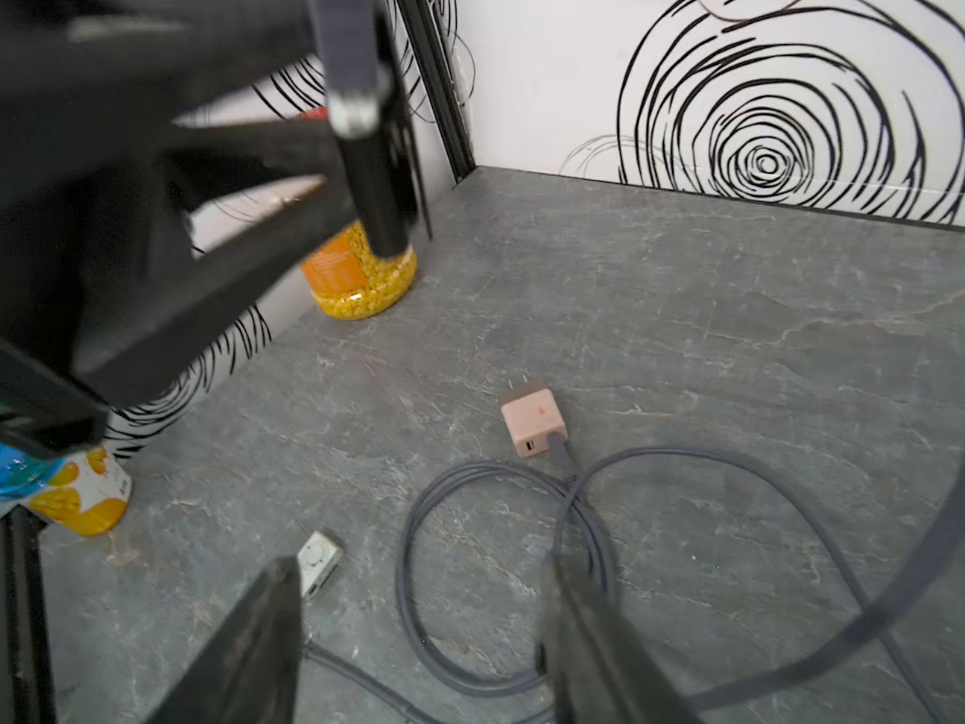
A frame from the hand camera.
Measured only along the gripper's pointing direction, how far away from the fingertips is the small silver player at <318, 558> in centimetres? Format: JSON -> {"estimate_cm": 18.7}
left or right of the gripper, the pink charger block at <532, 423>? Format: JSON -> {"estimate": "right"}
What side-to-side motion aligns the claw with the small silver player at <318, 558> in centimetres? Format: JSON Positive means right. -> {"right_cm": -7.9}
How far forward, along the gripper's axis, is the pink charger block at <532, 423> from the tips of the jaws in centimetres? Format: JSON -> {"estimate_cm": 23.5}
